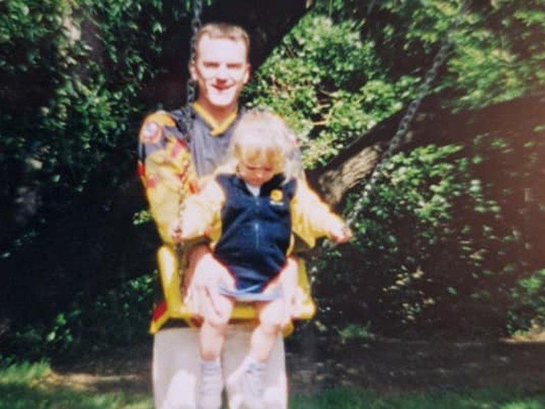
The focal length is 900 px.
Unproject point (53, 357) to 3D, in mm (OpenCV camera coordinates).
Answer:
(-2039, 1427, 8325)

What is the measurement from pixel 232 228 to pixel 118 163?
14.1 feet

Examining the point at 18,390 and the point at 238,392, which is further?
the point at 18,390

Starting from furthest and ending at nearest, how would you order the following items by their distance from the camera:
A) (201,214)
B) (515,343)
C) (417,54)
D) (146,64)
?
1. (515,343)
2. (417,54)
3. (146,64)
4. (201,214)

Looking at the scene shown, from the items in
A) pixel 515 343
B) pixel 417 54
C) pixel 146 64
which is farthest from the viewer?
pixel 515 343

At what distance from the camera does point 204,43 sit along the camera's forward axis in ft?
10.1

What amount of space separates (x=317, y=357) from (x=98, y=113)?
3431 millimetres

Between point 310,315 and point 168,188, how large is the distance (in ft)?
2.15

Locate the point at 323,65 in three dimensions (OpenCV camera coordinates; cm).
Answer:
(64, -174, 1123)

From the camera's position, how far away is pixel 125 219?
676 cm

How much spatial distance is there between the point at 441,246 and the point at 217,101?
279 inches

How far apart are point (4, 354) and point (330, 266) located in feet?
12.4

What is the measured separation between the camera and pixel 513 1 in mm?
6622

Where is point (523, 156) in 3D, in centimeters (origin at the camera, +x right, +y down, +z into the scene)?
(222, -42, 799)

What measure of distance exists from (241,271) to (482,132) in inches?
147

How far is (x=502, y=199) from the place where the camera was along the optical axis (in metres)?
8.84

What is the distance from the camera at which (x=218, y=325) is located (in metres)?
2.87

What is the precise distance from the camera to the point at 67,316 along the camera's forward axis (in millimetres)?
8732

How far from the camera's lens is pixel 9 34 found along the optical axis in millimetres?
5552

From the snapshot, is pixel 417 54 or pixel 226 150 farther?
pixel 417 54

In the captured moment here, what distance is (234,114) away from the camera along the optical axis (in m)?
3.12

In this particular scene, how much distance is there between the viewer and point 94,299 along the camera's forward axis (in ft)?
28.4

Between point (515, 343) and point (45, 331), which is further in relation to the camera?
point (515, 343)
